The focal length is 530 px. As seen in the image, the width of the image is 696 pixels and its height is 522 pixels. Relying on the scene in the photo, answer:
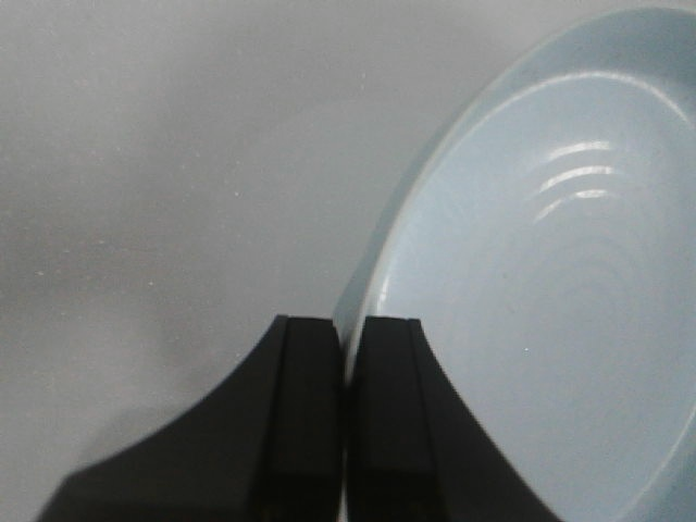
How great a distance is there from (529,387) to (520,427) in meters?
0.012

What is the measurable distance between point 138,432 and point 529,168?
0.457 feet

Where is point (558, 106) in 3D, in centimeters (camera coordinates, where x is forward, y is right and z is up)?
(14.9, 5.8, 3.6)

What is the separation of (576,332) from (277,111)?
117mm

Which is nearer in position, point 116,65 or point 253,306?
point 116,65

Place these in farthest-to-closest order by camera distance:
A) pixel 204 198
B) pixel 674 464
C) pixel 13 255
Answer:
pixel 674 464 → pixel 204 198 → pixel 13 255

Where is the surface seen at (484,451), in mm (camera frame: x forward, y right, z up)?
(77, 19, -31)

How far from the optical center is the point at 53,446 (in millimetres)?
153

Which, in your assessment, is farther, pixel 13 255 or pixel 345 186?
pixel 345 186

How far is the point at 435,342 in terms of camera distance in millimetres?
142

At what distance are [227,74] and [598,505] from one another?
184 mm

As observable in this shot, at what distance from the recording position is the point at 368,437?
0.254 ft

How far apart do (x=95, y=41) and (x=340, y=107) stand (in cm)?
7.6

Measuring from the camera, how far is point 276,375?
90mm

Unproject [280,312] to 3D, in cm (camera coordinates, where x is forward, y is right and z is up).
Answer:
(17.9, -2.3, -2.5)

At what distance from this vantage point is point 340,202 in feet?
0.600

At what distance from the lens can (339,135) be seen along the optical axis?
0.597ft

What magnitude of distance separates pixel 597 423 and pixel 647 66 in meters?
0.110

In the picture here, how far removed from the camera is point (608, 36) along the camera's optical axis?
0.145 m

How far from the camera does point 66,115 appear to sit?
149 mm

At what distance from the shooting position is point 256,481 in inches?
2.59

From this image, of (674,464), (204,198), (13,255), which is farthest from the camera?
(674,464)

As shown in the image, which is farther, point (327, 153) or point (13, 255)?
point (327, 153)
